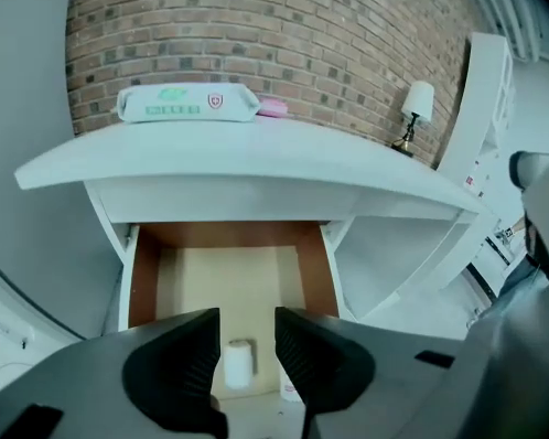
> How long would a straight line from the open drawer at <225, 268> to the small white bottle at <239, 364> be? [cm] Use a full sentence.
The Euclidean distance from the open drawer at <225, 268> to the small white bottle at <239, 364> measures 15.9 cm.
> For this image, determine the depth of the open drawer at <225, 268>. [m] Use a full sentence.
In this image, the depth of the open drawer at <225, 268> is roughly 0.282 m.
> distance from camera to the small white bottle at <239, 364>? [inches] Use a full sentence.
The camera sees the small white bottle at <239, 364> at a depth of 7.2 in.
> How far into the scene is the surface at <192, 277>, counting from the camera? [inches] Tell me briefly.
The surface at <192, 277> sits 10.1 in from the camera.
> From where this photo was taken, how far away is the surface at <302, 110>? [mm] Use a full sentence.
From the viewpoint of this photo, the surface at <302, 110> is 665 mm away.
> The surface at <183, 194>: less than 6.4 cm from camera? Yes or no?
no
